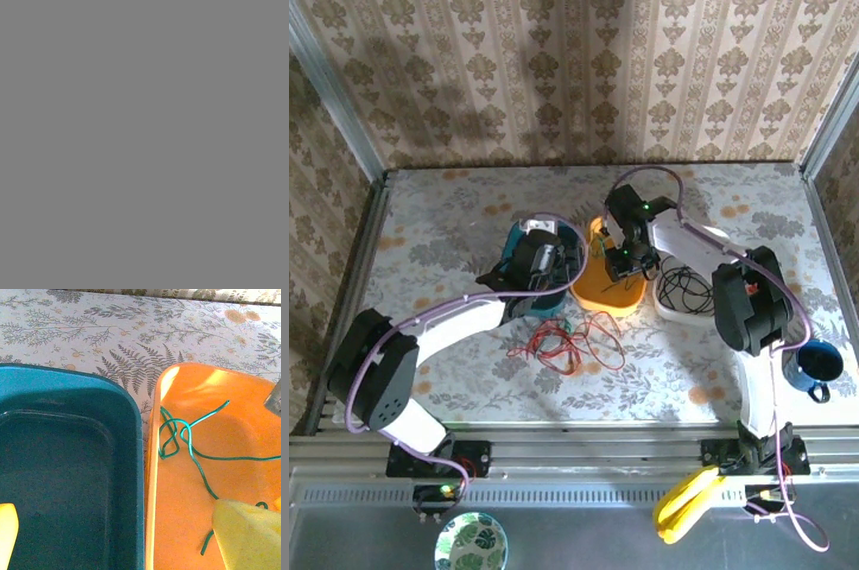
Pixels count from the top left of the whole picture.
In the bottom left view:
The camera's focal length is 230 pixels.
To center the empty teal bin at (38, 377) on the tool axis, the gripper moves 0.07 m left and 0.02 m up.
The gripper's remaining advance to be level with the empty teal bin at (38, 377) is 0.14 m.
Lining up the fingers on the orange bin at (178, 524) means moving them 0.07 m right and 0.11 m down.
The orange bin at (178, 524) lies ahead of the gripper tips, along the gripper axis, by 0.09 m.
